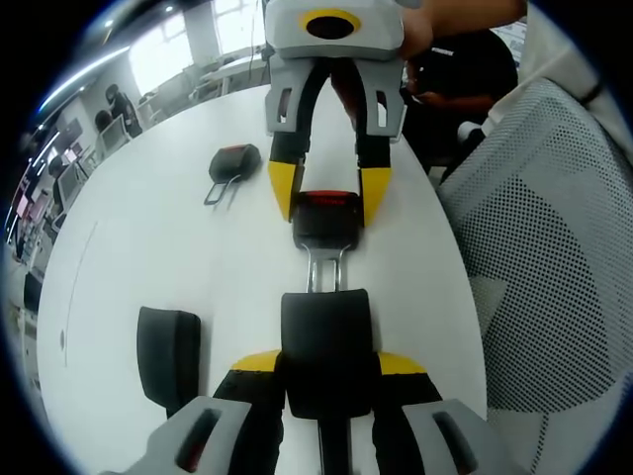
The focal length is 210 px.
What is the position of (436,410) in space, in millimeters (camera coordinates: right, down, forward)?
(40, 57, 51)

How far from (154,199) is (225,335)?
221mm

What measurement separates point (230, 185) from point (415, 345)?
226 millimetres

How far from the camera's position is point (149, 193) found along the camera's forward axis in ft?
0.710

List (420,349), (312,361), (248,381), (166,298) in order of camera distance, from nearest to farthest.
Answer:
(248,381) < (312,361) < (420,349) < (166,298)

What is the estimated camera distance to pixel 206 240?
6.61 inches

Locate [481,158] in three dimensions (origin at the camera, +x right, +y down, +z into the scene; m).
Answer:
(0.141, -0.084, 0.138)

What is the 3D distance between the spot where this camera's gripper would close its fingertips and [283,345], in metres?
0.030

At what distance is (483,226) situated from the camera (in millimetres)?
151

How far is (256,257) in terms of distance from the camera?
158mm

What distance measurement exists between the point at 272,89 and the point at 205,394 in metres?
0.224

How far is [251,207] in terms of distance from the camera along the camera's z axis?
0.185 m

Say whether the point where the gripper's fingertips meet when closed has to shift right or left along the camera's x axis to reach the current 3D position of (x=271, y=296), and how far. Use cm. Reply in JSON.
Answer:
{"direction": "left", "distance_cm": 4.2}

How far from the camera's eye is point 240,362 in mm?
89

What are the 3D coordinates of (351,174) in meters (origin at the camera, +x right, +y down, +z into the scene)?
(0.026, -0.078, 0.202)

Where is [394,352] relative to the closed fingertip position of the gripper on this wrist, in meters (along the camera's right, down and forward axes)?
(0.041, 0.008, 0.005)

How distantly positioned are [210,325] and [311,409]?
9.4 cm

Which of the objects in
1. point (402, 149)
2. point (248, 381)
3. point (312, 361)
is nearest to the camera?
point (248, 381)

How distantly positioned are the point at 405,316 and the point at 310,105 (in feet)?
0.552

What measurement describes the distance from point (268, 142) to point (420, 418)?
0.974 feet

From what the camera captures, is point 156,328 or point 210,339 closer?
point 156,328

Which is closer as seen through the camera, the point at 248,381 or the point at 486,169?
the point at 248,381

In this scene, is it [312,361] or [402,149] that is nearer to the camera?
[312,361]

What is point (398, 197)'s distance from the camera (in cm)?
18.5

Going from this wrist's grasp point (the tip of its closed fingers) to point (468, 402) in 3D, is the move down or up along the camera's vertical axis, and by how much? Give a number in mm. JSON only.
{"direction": "down", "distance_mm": 50}

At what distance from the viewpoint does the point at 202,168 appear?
226mm

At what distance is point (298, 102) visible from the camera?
11.9 centimetres
